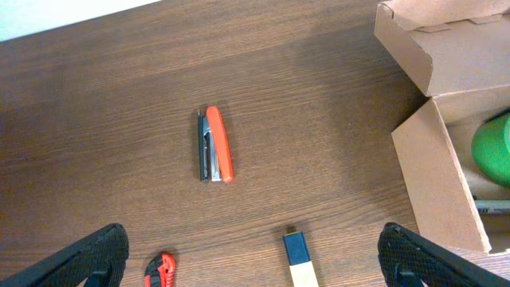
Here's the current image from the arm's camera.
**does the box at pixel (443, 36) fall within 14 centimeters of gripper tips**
no

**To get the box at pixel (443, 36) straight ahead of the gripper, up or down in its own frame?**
up

